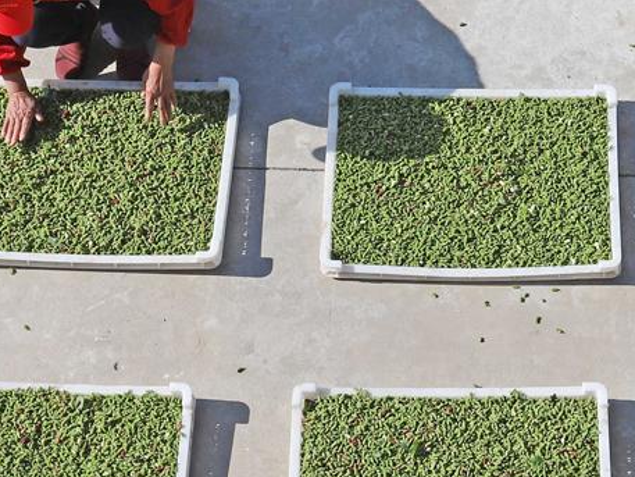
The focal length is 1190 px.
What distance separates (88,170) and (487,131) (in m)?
1.97

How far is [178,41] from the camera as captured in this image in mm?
5452

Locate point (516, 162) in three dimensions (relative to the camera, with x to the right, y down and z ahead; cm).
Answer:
(96, -37, 574)

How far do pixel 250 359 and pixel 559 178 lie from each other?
1.71 metres

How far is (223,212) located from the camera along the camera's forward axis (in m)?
5.70

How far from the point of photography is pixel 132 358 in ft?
18.3

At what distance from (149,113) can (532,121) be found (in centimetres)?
189

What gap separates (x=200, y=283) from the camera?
5.69 m

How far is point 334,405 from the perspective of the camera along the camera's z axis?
5.37 m

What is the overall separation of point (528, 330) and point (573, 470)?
2.24 ft

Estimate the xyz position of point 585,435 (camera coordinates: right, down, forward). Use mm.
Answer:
(1185, 871, 5253)

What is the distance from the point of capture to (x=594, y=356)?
5.47m

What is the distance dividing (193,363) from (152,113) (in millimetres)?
1292

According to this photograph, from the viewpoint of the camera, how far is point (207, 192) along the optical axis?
227 inches

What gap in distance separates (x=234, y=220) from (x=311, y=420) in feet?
3.56

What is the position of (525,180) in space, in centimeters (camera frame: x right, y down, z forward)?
(100, -28, 570)

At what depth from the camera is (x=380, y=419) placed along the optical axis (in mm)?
5338

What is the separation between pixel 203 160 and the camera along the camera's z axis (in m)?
5.83
